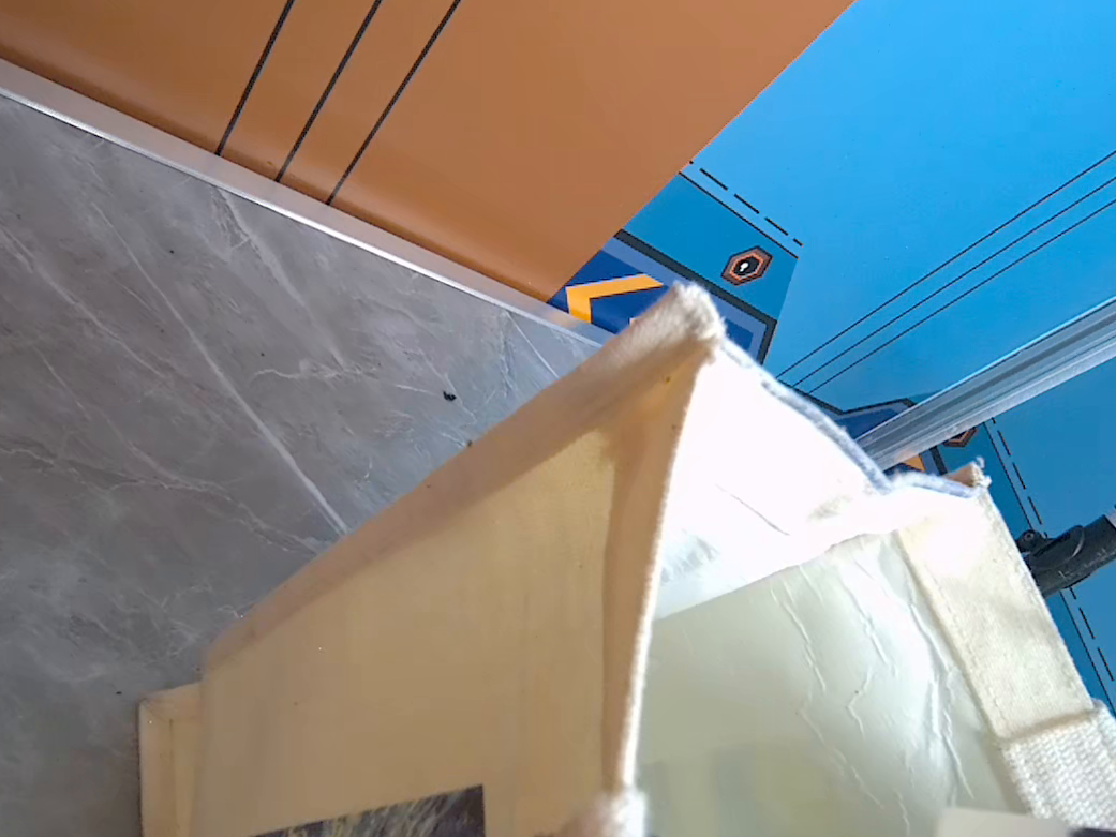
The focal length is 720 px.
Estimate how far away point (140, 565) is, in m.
0.315
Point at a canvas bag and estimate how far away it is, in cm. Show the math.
Location: (844, 646)
Endpoints: (143, 818), (1005, 530)
Span in the image = sqrt((1005 - 143)^2 + (818 - 530)^2) = 909 px
True span ≈ 32.8 cm
Depth = focal length * true span / span in the image = 720 * 32.8 / 909 = 26.0 cm
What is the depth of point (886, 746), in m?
0.243
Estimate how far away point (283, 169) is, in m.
0.486
